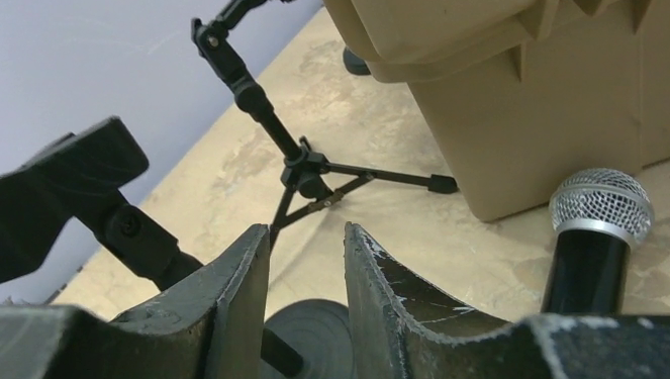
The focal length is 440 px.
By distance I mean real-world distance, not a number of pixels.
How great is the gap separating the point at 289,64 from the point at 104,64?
0.265m

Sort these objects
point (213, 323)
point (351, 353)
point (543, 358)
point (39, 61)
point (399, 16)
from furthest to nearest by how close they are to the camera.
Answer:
1. point (39, 61)
2. point (351, 353)
3. point (399, 16)
4. point (213, 323)
5. point (543, 358)

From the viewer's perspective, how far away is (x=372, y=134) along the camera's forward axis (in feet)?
1.503

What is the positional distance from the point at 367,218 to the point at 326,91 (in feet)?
0.768

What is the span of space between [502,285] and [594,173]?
0.289 ft

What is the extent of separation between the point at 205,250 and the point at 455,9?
38.5cm

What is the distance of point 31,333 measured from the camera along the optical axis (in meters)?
0.033

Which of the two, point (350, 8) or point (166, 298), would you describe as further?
point (350, 8)

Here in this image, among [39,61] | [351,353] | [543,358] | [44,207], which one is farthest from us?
[39,61]

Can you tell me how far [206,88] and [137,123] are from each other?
0.127 m

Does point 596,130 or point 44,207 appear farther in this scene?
point 596,130

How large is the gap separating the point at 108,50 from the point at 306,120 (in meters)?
0.305

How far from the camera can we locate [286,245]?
1.340 ft

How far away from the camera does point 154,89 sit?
64.1 centimetres

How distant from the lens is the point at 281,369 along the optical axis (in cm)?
28.8

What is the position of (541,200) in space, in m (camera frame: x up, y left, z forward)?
(-0.007, -0.138, 0.304)

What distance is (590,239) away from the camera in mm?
242

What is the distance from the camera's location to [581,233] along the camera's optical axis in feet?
0.810

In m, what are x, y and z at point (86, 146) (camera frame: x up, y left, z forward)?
(0.017, 0.097, 0.165)

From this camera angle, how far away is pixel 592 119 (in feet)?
0.833

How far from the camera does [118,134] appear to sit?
0.560ft

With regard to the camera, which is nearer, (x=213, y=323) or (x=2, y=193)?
(x=213, y=323)

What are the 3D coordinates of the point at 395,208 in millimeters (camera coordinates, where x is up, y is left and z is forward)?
(-16, -51, 377)
